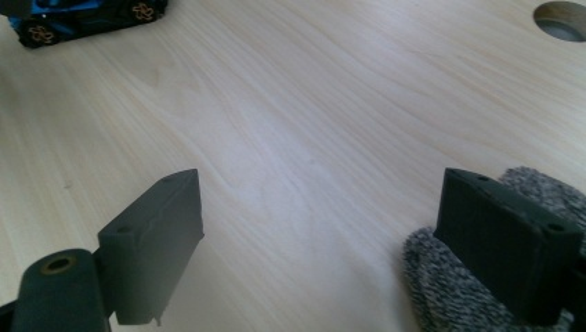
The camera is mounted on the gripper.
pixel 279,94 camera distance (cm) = 22
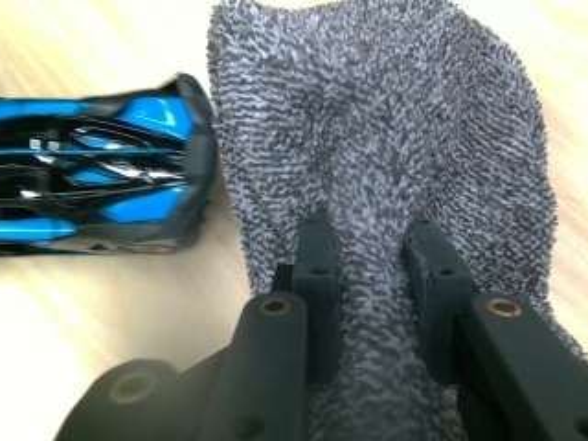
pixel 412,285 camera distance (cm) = 8
